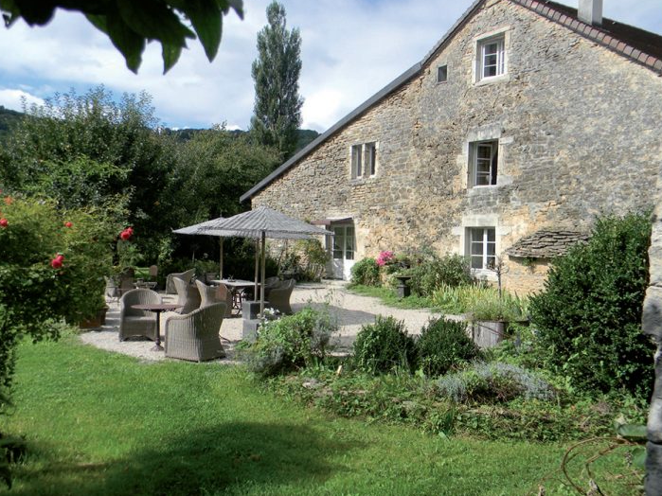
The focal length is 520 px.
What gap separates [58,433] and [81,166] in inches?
385

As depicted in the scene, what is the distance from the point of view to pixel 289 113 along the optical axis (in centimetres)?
3484

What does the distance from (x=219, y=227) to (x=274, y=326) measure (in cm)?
324

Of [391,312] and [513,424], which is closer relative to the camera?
[513,424]

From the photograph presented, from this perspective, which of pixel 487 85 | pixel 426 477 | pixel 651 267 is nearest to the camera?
pixel 651 267

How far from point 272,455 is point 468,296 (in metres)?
9.12

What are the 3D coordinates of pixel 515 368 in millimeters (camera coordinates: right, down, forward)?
(1920, 1256, 5430)

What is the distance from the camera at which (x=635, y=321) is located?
4982mm

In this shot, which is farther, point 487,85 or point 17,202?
point 487,85

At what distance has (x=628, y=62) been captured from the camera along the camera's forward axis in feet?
36.2

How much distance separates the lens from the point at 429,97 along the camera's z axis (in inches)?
610

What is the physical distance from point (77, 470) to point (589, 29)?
41.7ft

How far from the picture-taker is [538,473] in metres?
3.65

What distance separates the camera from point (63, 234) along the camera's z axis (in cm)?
370

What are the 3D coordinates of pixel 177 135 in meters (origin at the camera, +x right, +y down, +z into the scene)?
(-7.47, -5.46, 25.53)

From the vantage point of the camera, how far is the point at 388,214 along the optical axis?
1667cm

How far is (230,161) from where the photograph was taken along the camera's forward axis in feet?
81.3

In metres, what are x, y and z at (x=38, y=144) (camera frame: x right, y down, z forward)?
(-8.22, -2.91, 14.74)

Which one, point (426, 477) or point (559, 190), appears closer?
point (426, 477)

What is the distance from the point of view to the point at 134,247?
14752 mm

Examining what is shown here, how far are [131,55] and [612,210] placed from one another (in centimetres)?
1216

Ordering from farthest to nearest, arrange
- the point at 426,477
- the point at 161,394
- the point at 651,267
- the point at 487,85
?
the point at 487,85 > the point at 161,394 > the point at 426,477 > the point at 651,267

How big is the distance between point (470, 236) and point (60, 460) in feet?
40.7
